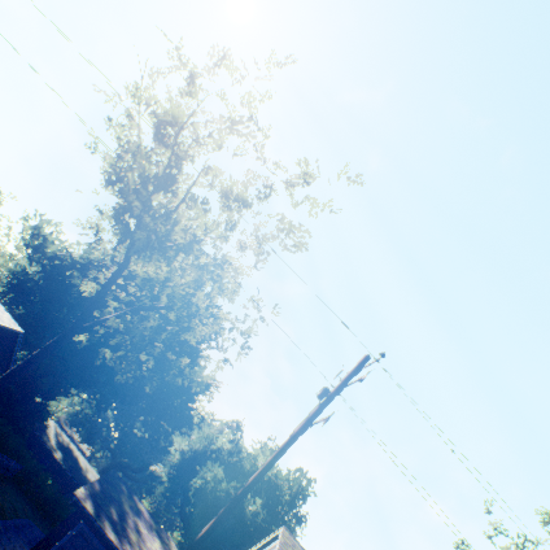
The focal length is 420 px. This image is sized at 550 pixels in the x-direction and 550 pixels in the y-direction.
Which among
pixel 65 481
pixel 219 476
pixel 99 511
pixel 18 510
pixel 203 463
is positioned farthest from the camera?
pixel 203 463

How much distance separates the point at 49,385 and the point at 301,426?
130 ft

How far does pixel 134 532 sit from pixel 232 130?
1994 cm

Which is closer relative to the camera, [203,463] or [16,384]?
[16,384]

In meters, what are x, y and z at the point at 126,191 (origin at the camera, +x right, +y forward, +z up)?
(-6.98, 19.76, 3.79)

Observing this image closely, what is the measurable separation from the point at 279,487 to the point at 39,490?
3243cm

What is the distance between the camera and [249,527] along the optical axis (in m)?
49.0

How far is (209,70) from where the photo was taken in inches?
685

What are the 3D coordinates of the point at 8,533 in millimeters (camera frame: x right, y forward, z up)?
(-13783, 19906, -13424)

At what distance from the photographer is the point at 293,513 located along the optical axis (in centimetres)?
6042

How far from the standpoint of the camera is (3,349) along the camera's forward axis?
2744 cm

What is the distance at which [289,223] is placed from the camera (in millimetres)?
16951

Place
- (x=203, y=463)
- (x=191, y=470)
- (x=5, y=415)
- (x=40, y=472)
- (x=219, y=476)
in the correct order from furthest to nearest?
(x=203, y=463), (x=191, y=470), (x=219, y=476), (x=5, y=415), (x=40, y=472)

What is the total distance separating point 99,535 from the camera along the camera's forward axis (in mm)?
18361

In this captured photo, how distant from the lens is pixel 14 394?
128ft

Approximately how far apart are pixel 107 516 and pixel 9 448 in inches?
914

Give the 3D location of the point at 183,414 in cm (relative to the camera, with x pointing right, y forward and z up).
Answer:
(-1129, 4933, -1737)

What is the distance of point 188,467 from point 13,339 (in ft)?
121

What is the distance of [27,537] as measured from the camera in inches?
912

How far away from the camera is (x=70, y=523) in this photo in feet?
59.8

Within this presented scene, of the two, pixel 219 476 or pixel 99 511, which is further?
pixel 219 476

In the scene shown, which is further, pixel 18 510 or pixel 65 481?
pixel 65 481

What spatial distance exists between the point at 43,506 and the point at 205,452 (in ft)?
82.3
